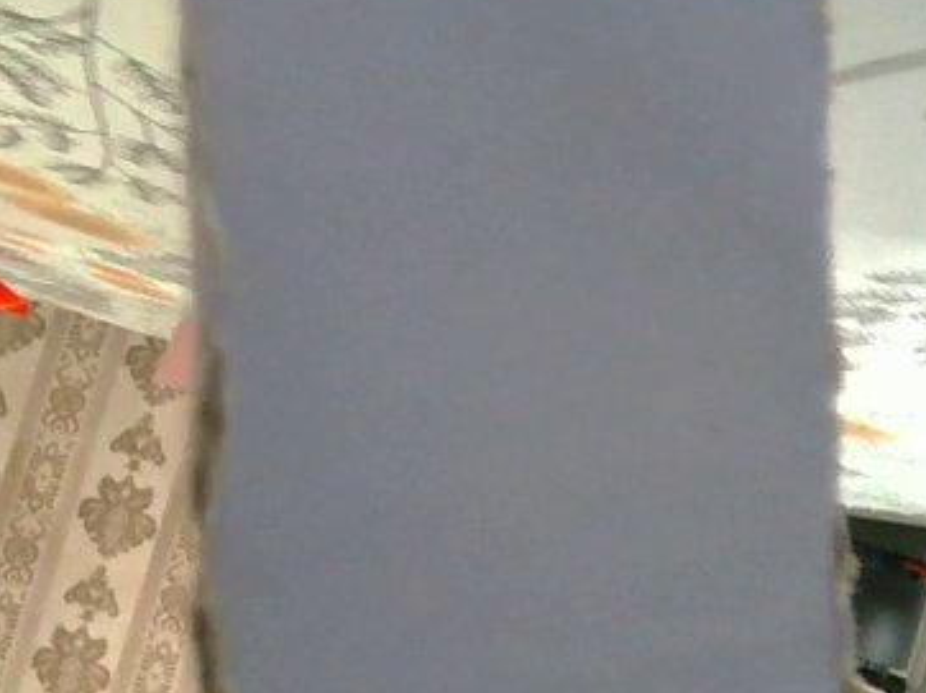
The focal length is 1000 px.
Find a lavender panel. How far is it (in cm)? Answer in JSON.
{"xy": [517, 438], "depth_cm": 4.9}
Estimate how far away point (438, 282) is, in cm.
4.8
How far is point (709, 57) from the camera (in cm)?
5.0
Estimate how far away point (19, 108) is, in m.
0.164
